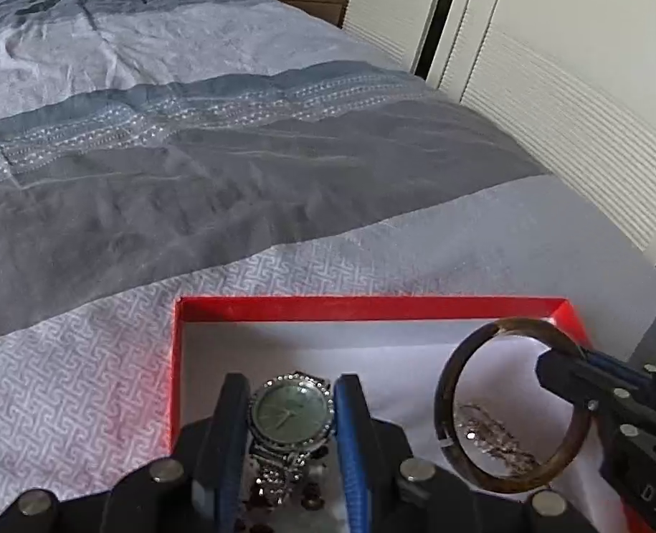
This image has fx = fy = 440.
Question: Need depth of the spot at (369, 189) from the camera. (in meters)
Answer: 0.313m from the camera.

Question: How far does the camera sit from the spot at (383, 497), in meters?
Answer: Approximately 0.070m.

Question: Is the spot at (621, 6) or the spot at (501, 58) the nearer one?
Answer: Looks like the spot at (621, 6).

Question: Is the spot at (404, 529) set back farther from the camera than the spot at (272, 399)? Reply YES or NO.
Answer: NO

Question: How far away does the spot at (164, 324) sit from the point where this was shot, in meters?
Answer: Looks like 0.195m.

